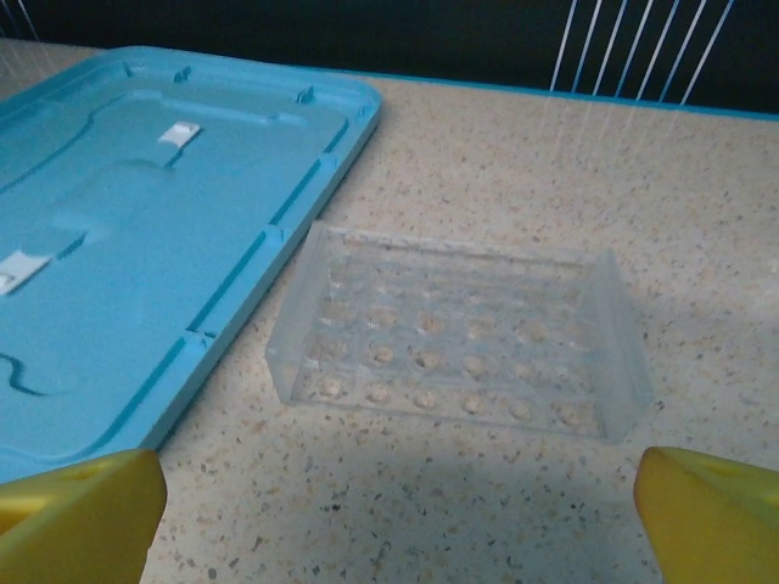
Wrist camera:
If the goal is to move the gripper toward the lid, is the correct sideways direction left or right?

Left

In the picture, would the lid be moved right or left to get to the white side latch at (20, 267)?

Left

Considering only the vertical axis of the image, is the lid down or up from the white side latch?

Up

